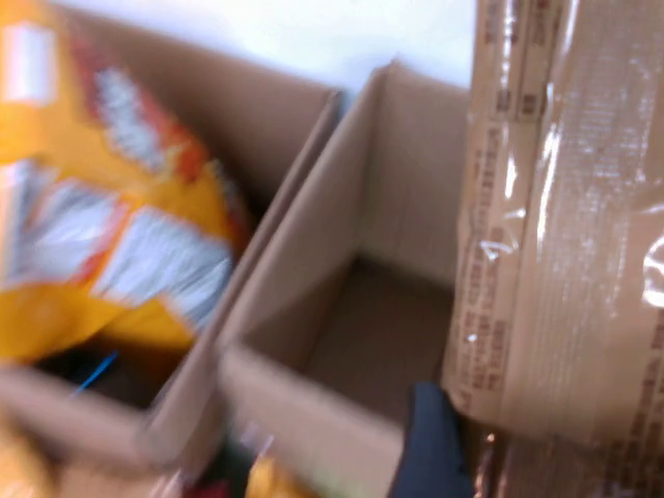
How far into the scene is the spot at pixel [192, 248], counting from the camera? In millimetres, please. Roughly is fine. Leave out the unit.

318

Let me know whether the spot at pixel [383, 243] is farther from the camera than 240 millimeters. (Y/N)

Y

From this vantage point, how far off is the spot at pixel [648, 307]? In millimetres, please. Roughly is fine. Leave out the unit.

90

Could you estimate how far the spot at pixel [504, 348] is from the camera? In millimetres, please. Roughly is fine. Leave out the unit.

98

